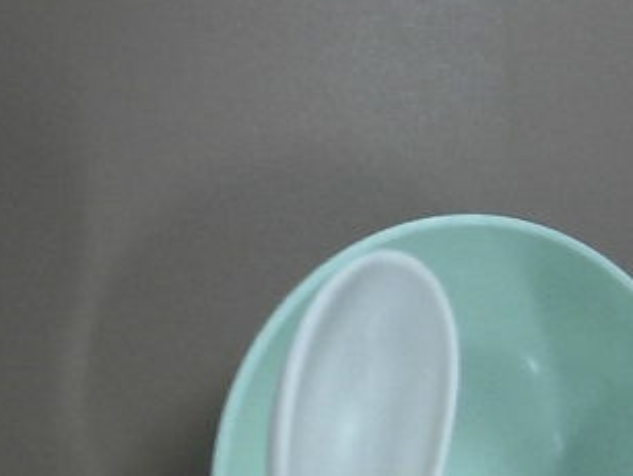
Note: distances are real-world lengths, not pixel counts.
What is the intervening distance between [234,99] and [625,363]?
0.135 m

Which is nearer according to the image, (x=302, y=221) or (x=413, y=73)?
(x=302, y=221)

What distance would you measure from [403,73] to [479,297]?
0.085 metres

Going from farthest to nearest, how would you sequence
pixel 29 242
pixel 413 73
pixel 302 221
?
pixel 413 73, pixel 302 221, pixel 29 242

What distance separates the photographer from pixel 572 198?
1.034ft

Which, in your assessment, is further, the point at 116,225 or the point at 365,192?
the point at 365,192

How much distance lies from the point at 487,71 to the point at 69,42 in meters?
0.131

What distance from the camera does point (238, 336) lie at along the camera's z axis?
10.72 inches

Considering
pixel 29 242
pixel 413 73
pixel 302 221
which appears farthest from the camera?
pixel 413 73

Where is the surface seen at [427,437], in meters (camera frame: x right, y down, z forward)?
(0.021, 0.038, 0.179)

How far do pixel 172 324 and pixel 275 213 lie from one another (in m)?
0.045

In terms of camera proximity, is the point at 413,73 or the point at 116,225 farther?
the point at 413,73

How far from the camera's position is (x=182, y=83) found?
0.286 m

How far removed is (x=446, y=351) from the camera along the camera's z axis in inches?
10.36

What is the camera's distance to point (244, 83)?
0.957 feet

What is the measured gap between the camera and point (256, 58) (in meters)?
0.295

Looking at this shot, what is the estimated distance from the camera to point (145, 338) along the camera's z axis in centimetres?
26.5

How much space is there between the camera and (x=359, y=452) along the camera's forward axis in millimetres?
170

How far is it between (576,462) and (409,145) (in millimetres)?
109

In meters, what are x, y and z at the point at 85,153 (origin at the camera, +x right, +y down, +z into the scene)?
(-0.065, -0.023, 0.273)

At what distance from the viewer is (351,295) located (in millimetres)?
205

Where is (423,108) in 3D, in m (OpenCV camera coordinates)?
(0.034, -0.040, 0.307)

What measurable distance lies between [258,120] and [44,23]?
0.066 meters
